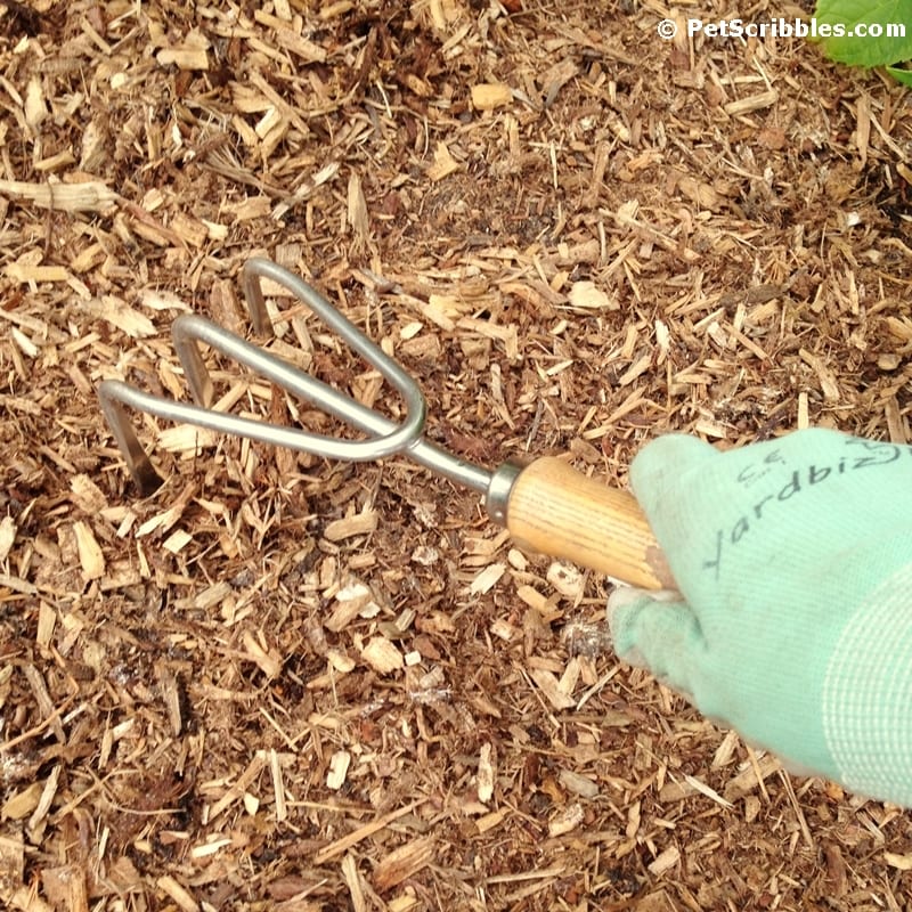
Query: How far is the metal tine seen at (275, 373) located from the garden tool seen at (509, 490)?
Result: 99 millimetres.
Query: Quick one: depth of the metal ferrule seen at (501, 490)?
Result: 523 millimetres.
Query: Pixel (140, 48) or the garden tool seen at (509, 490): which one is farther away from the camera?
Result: Pixel (140, 48).
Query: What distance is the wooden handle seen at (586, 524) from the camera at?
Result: 509 millimetres.
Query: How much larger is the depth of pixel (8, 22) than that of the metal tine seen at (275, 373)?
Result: 144 millimetres.
